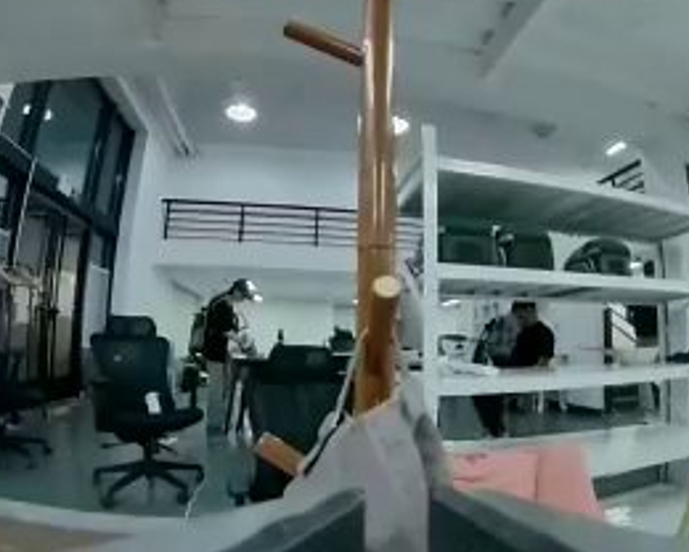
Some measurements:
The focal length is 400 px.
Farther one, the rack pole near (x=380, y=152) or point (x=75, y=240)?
Point (x=75, y=240)
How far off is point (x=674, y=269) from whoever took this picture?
209 cm
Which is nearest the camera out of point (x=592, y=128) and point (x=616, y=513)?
Point (x=616, y=513)
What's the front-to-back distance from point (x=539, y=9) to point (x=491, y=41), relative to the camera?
43 cm
